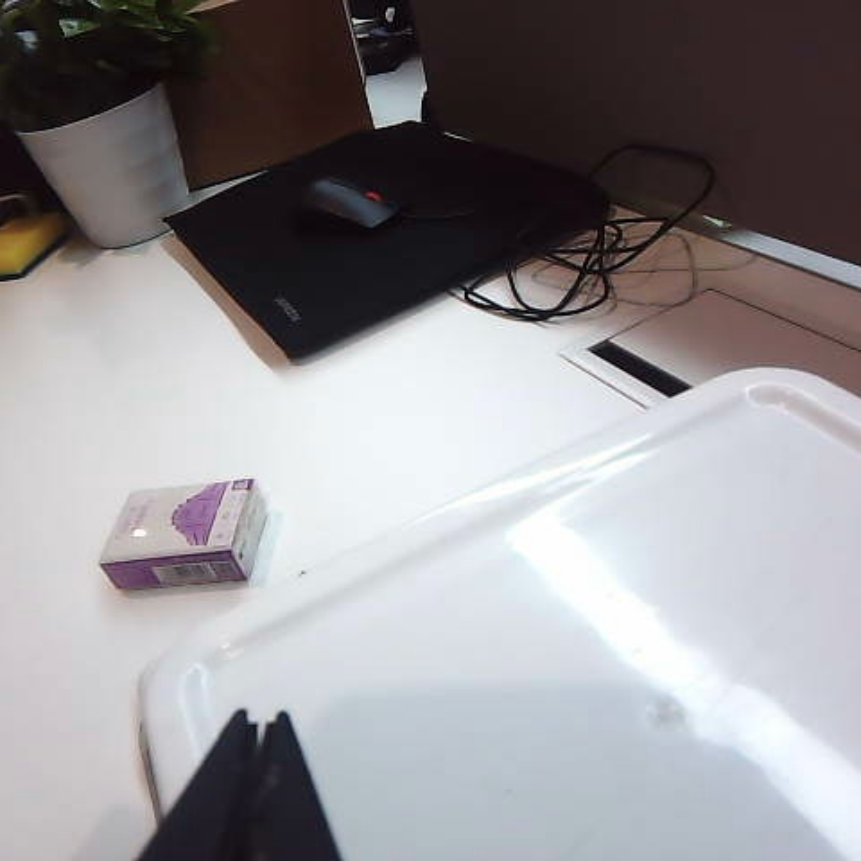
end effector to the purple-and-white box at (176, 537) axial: 26.3 centimeters
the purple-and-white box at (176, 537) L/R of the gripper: Left
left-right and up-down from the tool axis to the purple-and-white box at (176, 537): 8.0 centimeters to the left / 18.4 centimeters down
